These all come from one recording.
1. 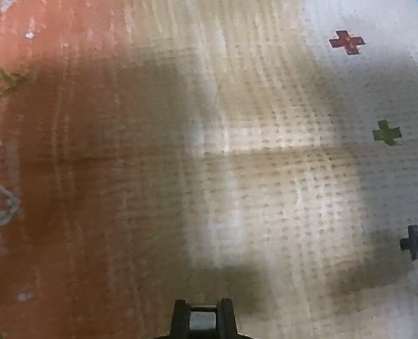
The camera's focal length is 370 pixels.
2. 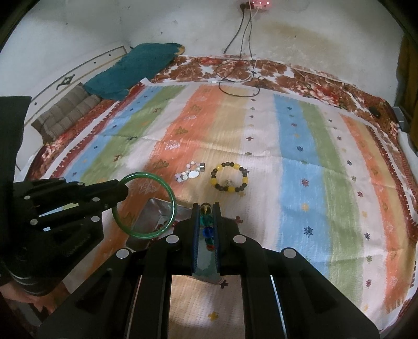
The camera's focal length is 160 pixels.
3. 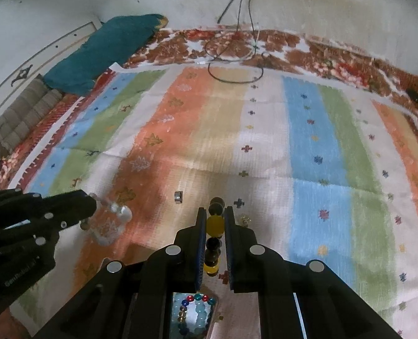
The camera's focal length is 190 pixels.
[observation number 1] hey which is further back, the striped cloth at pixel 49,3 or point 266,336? The striped cloth at pixel 49,3.
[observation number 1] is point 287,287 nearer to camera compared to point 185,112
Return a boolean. True
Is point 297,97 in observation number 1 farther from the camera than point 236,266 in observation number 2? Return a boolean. True
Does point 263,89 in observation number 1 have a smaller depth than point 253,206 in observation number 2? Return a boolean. True
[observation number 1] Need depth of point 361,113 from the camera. 174 millimeters.
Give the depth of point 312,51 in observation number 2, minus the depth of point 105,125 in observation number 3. 169 millimeters.
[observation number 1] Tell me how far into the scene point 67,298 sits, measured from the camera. 128 millimeters.
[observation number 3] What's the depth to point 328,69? 556 millimeters.
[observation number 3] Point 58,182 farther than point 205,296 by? 130 millimeters.
